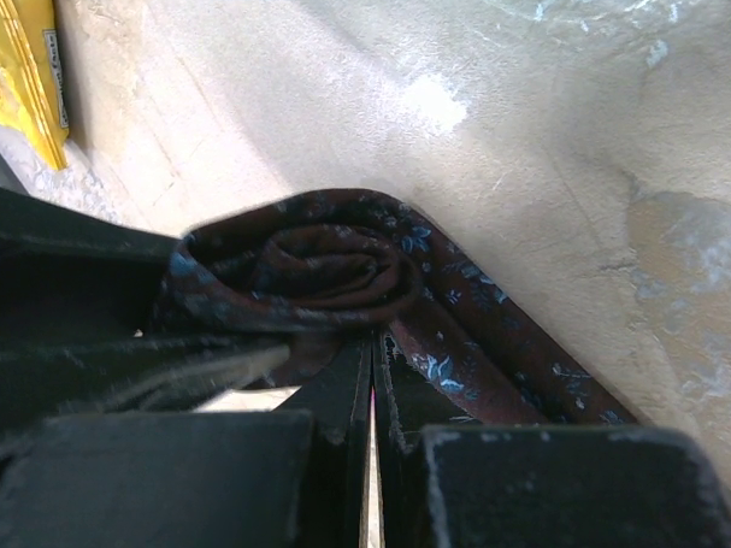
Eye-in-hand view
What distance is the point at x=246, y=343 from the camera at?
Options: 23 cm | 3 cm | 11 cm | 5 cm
11 cm
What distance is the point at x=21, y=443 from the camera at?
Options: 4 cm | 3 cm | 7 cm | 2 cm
7 cm
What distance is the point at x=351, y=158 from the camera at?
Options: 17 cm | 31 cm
17 cm
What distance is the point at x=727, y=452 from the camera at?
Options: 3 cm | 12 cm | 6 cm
12 cm
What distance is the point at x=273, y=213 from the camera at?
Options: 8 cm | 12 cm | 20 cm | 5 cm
12 cm
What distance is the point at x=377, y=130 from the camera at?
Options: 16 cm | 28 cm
16 cm
